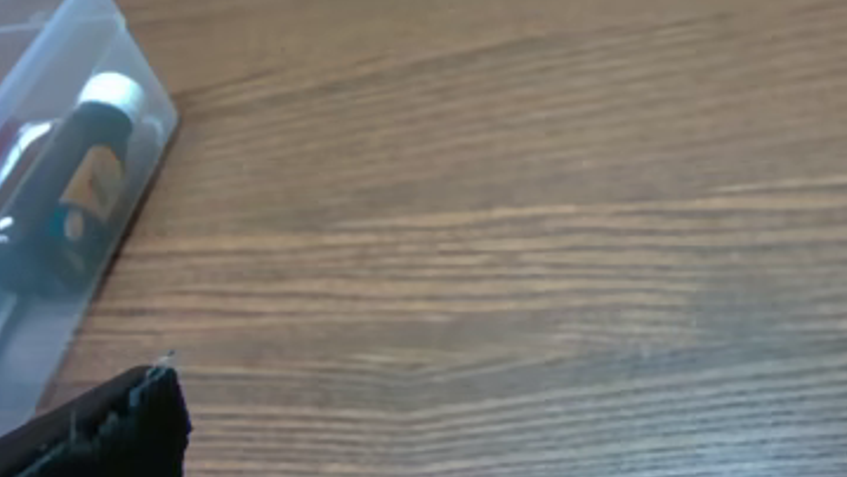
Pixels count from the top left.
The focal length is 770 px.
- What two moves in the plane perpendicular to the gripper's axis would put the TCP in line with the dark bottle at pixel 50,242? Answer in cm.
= 21.7 to the left, then 11.4 down
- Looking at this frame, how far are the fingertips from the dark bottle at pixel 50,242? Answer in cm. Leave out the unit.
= 32.3
